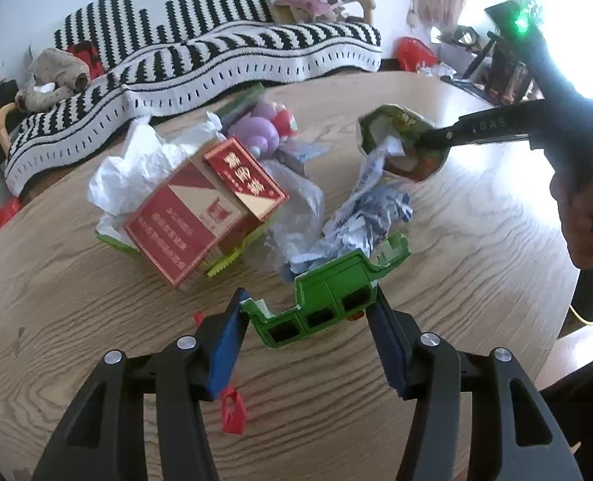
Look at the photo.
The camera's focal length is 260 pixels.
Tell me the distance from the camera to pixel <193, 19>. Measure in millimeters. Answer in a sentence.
In this image, the depth of pixel <193, 19> is roughly 848 millimeters.
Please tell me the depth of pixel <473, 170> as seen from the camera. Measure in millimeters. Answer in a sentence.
As far as I can tell, pixel <473, 170> is 260 millimeters from the camera.
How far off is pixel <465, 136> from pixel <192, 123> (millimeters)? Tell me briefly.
Pixel <192, 123> and pixel <465, 136> sit about 365 millimeters from each other.
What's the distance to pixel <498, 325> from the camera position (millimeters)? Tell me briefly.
Pixel <498, 325> appears at a camera distance of 149 millimeters.
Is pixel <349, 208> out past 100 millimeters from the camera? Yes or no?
Yes.
